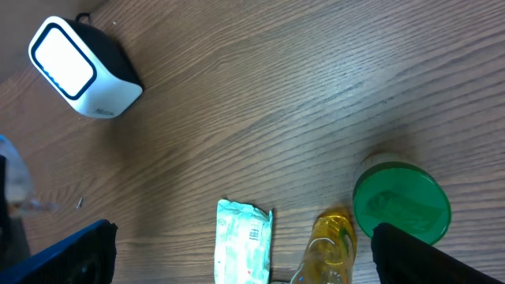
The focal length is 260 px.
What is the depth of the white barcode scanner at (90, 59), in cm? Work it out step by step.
Actual size: about 10.2 cm
Edges: (57, 90), (111, 40)
Size in the image = sqrt((111 - 57)^2 + (90 - 40)^2) = 74 px
Distance from the camera = focal length * actual size / size in the image = 260 * 10.2 / 74 = 35.8 cm
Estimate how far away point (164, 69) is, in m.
0.365
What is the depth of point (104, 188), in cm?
44.2
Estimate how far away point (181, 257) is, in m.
0.390
